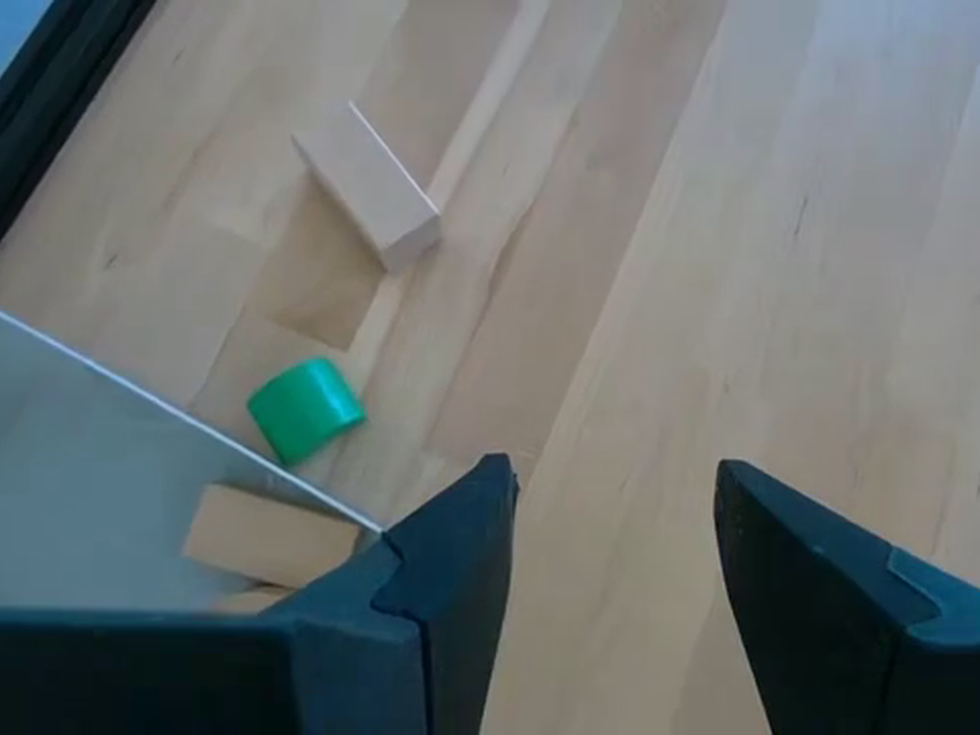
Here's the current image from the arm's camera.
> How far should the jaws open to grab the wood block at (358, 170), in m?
roughly 0.029 m
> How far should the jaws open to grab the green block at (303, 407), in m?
roughly 0.036 m
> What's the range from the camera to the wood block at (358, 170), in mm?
roughly 272 mm
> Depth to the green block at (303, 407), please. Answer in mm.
roughly 263 mm
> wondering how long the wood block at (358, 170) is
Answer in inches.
roughly 2.5 in
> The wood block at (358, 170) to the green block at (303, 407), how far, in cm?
roughly 10.0 cm
